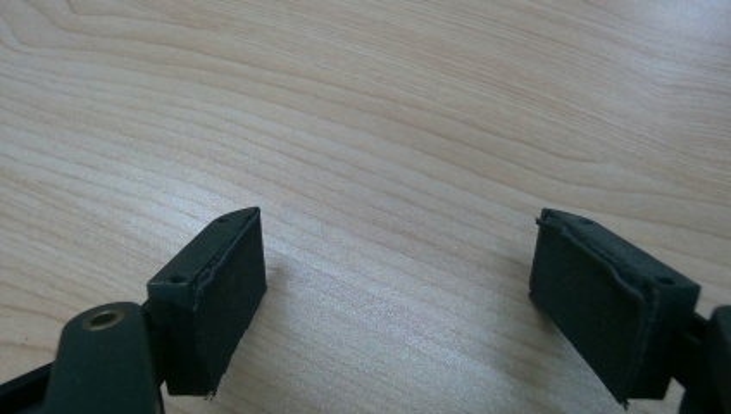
I want the one farther from the camera, the surface at (504, 268) or the surface at (238, 118).
=> surface at (238, 118)
Which would the camera see as farther away: the surface at (590, 88) or the surface at (24, 332)?
=> surface at (590, 88)
From the camera, how far is the surface at (649, 73)? In inches, please. Leave out the unit.
=> 5.6
